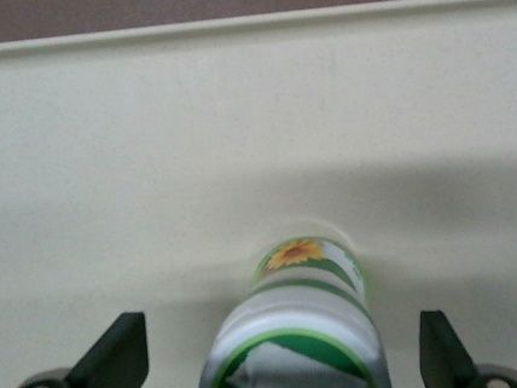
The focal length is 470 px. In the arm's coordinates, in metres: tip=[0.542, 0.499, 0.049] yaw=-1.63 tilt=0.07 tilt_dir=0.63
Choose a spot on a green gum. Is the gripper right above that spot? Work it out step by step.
Green gum: pixel (298, 349)
Where the gripper would land: (285, 315)
Gap right in the image ≈ 0.007 m
Gap up in the image ≈ 0.003 m
Image right, in the arm's axes = (cos(yaw), sin(yaw)) = (cos(-1.63), sin(-1.63)) = (-0.059, -0.998)
Image up, in the arm's axes = (-sin(yaw), cos(yaw)) = (0.998, -0.059)
Move = gap right · image right + gap up · image up = 0.007 · (-0.059, -0.998) + 0.003 · (0.998, -0.059) = (0.003, -0.007) m
New position = tip + move = (0.542, 0.499) + (0.003, -0.007) = (0.545, 0.492) m
Length of the move = √(0.003² + (-0.007)²) = 0.008 m
Lined up (within 0.02 m)? 0.008 < 0.02, so yes
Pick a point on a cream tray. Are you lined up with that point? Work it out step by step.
Cream tray: pixel (503, 106)
Where the gripper would land: (285, 315)
Gap right in the image ≈ 0.089 m
Gap up in the image ≈ 0.068 m
Image right, in the arm's axes = (cos(yaw), sin(yaw)) = (cos(-1.63), sin(-1.63)) = (-0.059, -0.998)
Image up, in the arm's axes = (-sin(yaw), cos(yaw)) = (0.998, -0.059)
Move = gap right · image right + gap up · image up = 0.089 · (-0.059, -0.998) + 0.068 · (0.998, -0.059) = (0.063, -0.093) m
New position = tip + move = (0.542, 0.499) + (0.063, -0.093) = (0.605, 0.406) m
Length of the move = √(0.063² + (-0.093)²) = 0.112 m
Lined up (within 0.02 m)? 0.112 ≥ 0.02, so no
